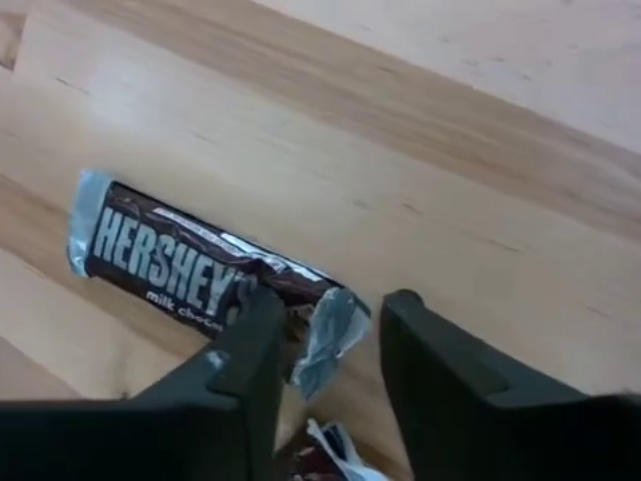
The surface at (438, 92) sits 8.6 centimeters from the camera.
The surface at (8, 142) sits 10.6 centimeters from the camera.
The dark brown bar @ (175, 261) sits 9.8 centimeters from the camera.
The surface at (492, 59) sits 8.3 centimeters from the camera.
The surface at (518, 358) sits 9.1 centimeters from the camera.
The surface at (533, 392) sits 6.2 centimeters from the camera.
